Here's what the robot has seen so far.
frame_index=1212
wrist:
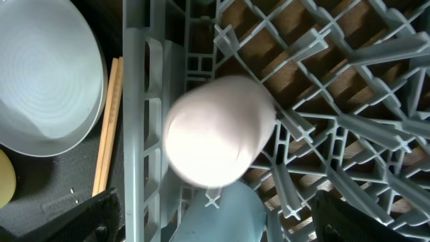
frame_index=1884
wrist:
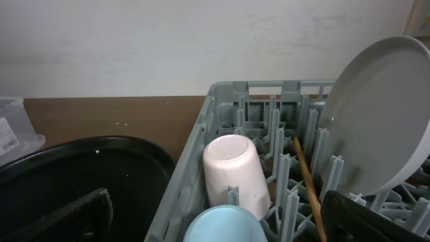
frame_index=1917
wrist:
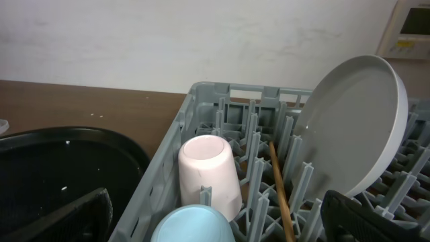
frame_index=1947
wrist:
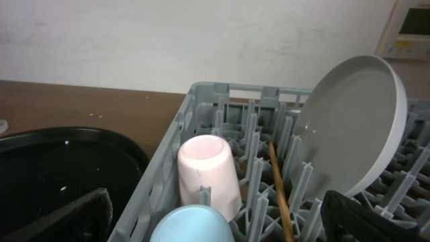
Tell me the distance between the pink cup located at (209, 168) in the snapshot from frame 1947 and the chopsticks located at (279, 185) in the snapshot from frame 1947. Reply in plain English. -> Roughly 13.3 cm in a straight line.
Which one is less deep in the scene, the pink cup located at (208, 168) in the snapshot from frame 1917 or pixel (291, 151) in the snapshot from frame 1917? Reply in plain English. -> The pink cup located at (208, 168) in the snapshot from frame 1917, I think.
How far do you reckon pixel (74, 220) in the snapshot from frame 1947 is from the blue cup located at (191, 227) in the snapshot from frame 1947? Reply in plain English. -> Straight line: 9.5 cm.
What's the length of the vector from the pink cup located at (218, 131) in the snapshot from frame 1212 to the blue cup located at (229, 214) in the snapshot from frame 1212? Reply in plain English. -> Approximately 8.3 cm.
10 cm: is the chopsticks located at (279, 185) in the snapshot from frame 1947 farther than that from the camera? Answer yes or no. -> Yes
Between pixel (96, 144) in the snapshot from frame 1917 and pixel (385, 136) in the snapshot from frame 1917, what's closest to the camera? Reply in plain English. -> Pixel (385, 136) in the snapshot from frame 1917 is in front.
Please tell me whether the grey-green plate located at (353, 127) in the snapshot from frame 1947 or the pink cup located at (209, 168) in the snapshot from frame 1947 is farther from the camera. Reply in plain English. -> The grey-green plate lies farther out.
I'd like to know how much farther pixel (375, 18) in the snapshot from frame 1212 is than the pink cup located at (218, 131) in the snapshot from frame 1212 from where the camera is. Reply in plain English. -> Depth difference is 6.4 cm.
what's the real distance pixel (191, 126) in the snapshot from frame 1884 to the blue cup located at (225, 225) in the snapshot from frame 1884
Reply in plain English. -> Just about 35.4 cm.
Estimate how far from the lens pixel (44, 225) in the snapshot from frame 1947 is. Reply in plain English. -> Around 6.3 cm.
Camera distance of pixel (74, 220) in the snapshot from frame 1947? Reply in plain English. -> 7.3 cm.
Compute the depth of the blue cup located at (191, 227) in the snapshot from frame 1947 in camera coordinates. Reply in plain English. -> Around 15.2 cm.
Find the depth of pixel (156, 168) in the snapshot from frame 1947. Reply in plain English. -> About 21.5 cm.
